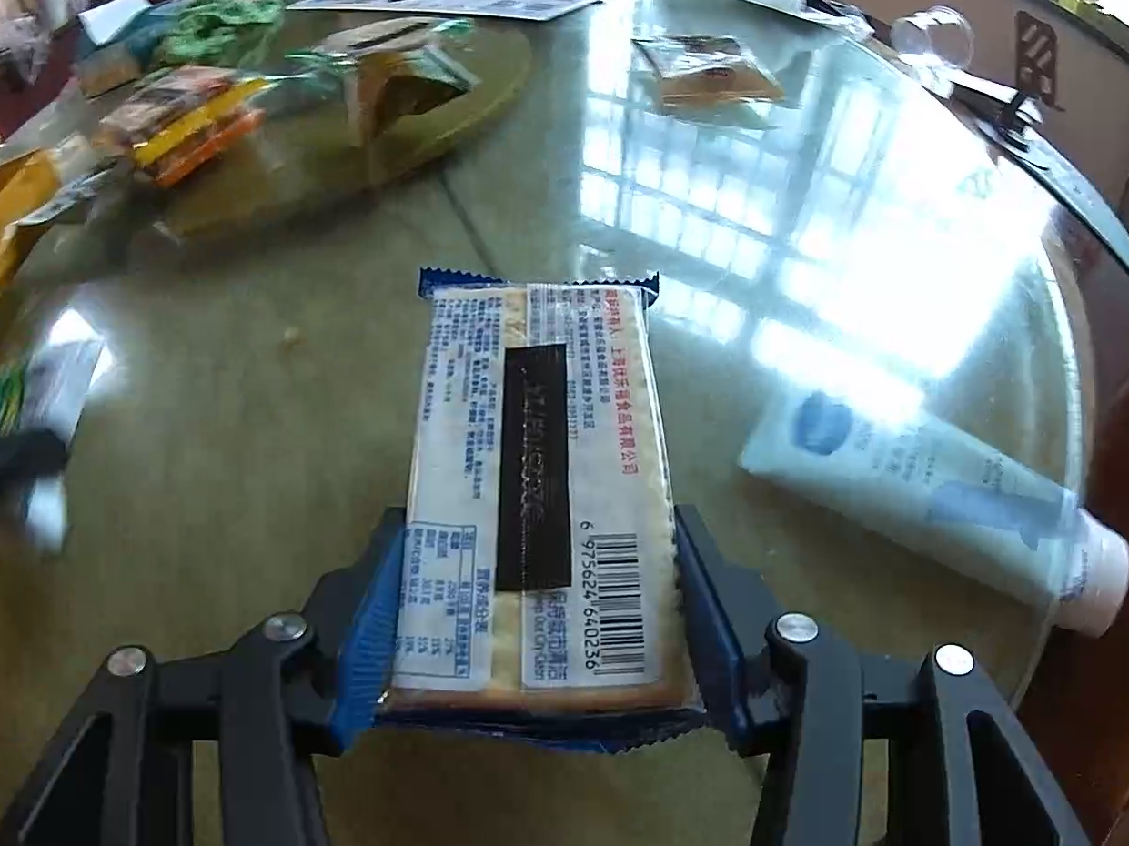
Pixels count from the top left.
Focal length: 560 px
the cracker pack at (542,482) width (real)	5.4 cm
